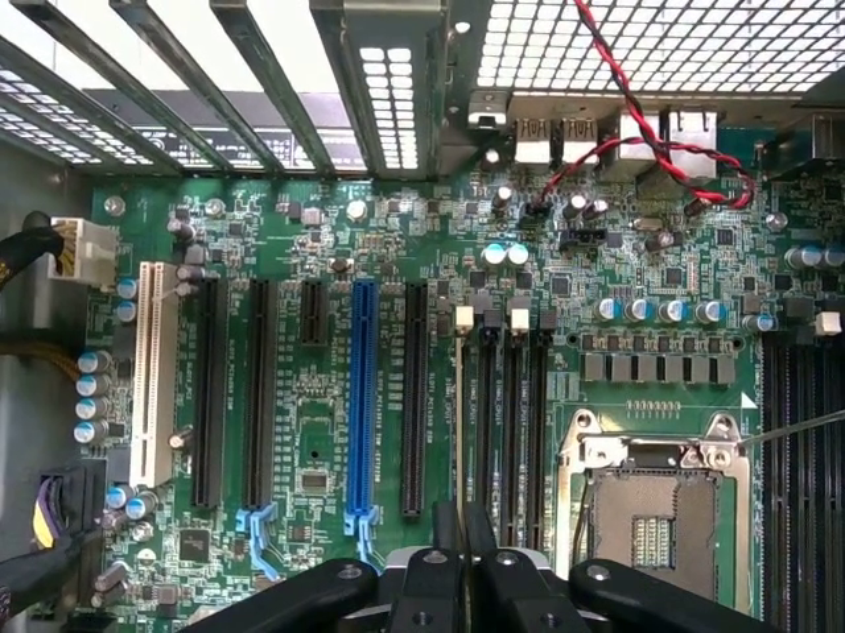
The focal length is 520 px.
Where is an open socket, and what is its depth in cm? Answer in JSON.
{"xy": [654, 521], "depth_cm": 20.4}
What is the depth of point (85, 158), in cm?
19.6
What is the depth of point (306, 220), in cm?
21.1
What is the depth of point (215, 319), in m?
0.207
